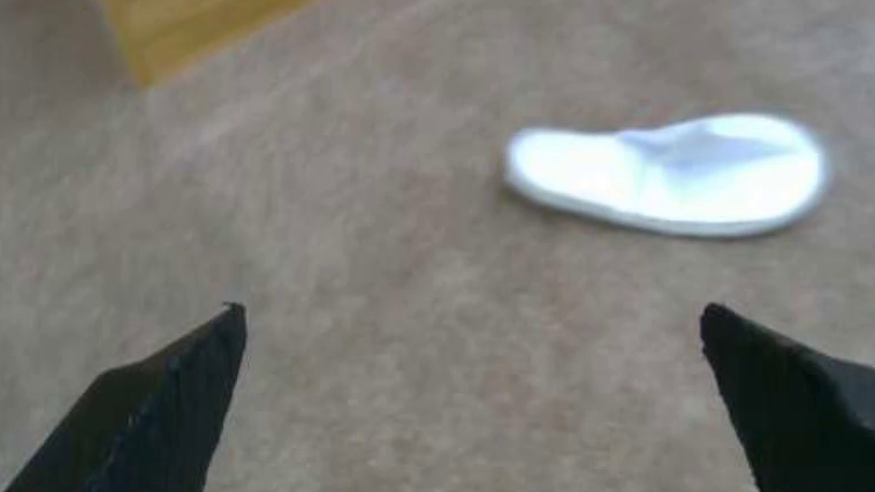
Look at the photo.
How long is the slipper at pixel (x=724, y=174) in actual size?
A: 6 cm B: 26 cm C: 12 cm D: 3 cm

B

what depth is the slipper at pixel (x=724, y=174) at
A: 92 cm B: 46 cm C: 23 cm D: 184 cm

B

